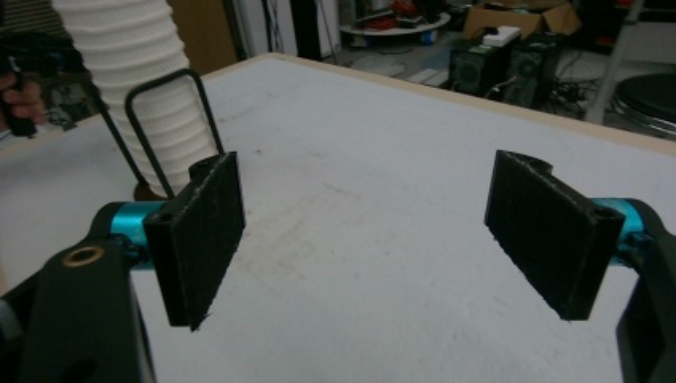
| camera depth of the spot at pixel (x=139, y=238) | 3.1 inches |
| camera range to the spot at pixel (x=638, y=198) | 11.8 inches |
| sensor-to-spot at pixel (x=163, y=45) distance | 10.8 inches |
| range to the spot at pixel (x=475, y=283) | 9.7 inches |
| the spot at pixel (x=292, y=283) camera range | 10.3 inches |
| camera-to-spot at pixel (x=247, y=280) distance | 10.6 inches |
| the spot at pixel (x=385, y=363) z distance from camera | 8.3 inches |
